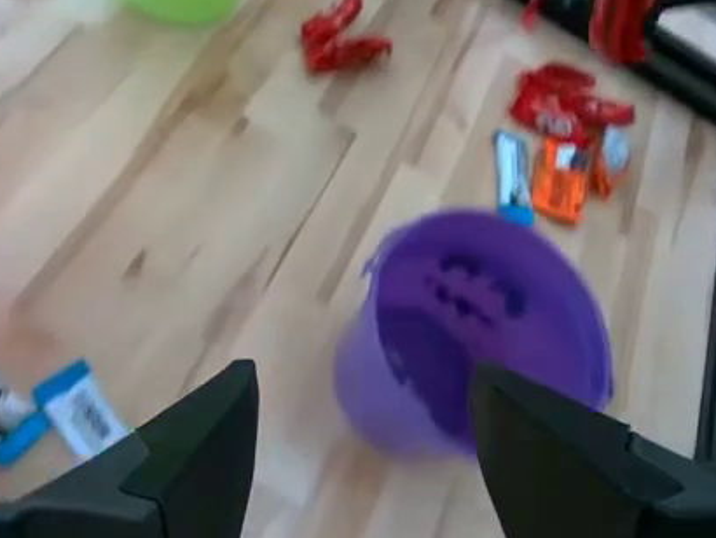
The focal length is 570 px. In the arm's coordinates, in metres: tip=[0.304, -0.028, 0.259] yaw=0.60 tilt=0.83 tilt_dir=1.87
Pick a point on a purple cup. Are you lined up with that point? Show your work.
Purple cup: at (484, 322)
Going straight down, the gripper lands at: (198, 494)
Error right in the picture ≈ 0.184 m
Error up in the picture ≈ 0.115 m
Picture right, in the arm's axes = (cos(yaw), sin(yaw)) = (cos(0.60), sin(0.60)) = (0.825, 0.565)
Picture up, in the arm's axes = (-sin(yaw), cos(yaw)) = (-0.565, 0.825)
Move = error right × picture right + error up × picture up = 0.184 × (0.825, 0.565) + 0.115 × (-0.565, 0.825) = (0.087, 0.199) m
New position = tip + move = (0.304, -0.028) + (0.087, 0.199) = (0.391, 0.171) m
Distance to move = √(0.087² + 0.199²) = 0.217 m
Lined up (within 0.02 m)? 0.217 ≥ 0.02, so no
